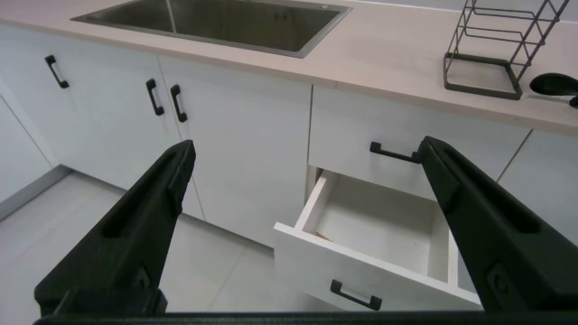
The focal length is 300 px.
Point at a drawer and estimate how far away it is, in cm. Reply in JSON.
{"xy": [368, 246], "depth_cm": 74.1}
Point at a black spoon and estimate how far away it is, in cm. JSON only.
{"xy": [553, 84], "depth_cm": 46.8}
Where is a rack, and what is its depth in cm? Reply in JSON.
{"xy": [494, 34], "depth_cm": 75.2}
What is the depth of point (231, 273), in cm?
103.1
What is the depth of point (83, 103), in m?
0.911
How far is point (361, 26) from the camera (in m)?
0.778
